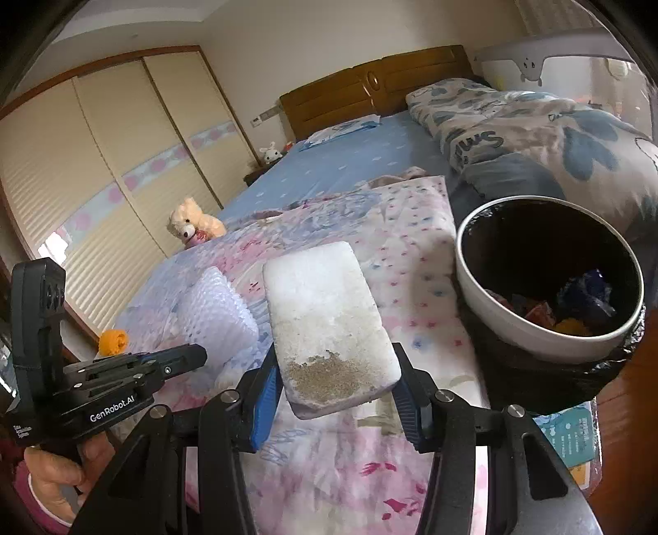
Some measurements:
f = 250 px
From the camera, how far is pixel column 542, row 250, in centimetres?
22.9 centimeters
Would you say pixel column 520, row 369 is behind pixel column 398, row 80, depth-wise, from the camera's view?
No
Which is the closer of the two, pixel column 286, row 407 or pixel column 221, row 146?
Pixel column 286, row 407
